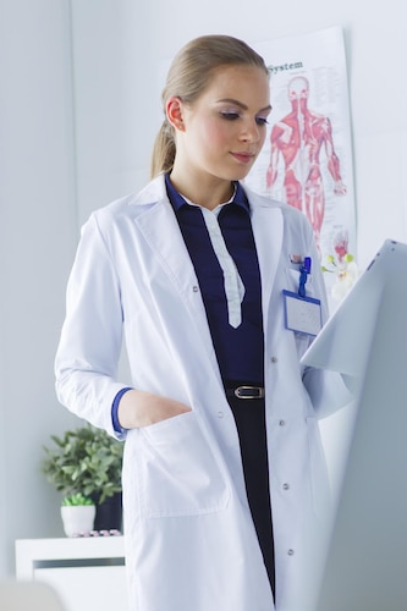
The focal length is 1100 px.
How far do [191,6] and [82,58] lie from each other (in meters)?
0.44

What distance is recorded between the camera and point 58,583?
3005mm

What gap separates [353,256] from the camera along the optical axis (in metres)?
3.30

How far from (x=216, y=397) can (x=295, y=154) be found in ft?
6.00

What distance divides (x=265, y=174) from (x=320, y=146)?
0.20 m

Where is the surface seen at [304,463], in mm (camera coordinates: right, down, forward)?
(161, 251, 1737)

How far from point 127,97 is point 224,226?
1.92 metres

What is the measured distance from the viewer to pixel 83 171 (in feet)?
12.4

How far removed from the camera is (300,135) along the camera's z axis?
135 inches

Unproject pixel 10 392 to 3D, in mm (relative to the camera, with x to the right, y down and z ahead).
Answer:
(-580, 263, 3310)

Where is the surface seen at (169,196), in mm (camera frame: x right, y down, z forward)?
(-62, -197, 1987)

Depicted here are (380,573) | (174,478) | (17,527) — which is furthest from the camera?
(17,527)

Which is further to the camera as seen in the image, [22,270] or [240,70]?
[22,270]

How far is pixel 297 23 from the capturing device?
348 cm

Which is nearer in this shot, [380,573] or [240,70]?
[380,573]

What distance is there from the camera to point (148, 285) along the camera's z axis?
185cm

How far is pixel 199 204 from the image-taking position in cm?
198

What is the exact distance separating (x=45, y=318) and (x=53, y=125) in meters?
0.67

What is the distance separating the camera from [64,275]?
3657 mm

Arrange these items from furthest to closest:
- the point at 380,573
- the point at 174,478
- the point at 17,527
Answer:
the point at 17,527
the point at 174,478
the point at 380,573

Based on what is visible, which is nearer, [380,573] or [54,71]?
[380,573]

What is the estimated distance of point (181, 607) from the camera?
1693 mm

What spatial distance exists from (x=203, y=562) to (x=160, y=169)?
2.63 feet
